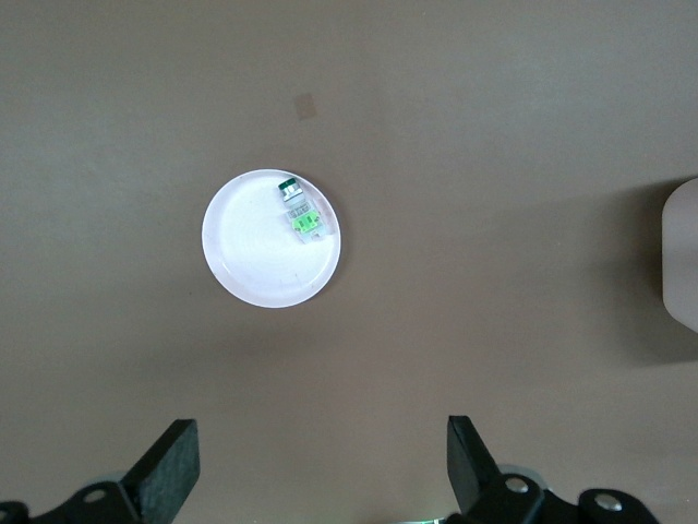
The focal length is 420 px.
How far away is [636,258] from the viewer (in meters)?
0.563

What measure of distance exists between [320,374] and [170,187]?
13.13 inches

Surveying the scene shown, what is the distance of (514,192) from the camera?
0.550m

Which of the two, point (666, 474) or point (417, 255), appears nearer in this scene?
point (417, 255)

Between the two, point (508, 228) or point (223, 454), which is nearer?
point (508, 228)

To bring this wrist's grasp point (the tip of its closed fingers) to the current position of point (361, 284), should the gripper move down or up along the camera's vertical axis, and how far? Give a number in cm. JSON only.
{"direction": "up", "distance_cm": 3.8}

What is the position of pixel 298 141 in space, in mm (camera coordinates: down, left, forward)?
(-162, 70, 546)

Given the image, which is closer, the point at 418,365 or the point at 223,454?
the point at 418,365

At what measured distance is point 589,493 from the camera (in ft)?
0.332

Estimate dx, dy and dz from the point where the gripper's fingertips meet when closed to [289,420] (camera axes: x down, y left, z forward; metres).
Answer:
(0.170, 0.084, 0.470)

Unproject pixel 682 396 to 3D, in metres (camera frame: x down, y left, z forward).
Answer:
(0.187, -0.474, 0.602)

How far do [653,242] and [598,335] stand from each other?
14.3 cm

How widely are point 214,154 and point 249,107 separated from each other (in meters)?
0.076

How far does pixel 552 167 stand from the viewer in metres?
0.542

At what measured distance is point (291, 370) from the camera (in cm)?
61.6

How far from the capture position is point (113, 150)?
55.7cm

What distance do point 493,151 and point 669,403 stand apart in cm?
44.7

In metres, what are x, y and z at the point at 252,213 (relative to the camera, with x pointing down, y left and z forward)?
(-0.071, 0.134, 0.566)

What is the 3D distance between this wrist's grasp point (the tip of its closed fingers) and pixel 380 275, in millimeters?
422

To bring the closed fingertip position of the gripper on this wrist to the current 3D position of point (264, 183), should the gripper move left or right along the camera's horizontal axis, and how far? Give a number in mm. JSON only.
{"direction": "left", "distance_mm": 105}

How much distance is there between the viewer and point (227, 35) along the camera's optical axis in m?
0.522

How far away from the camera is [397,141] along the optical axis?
1.777ft

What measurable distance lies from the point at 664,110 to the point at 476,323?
0.356 m

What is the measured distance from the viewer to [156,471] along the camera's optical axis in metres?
0.117

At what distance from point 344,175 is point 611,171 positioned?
1.131 ft
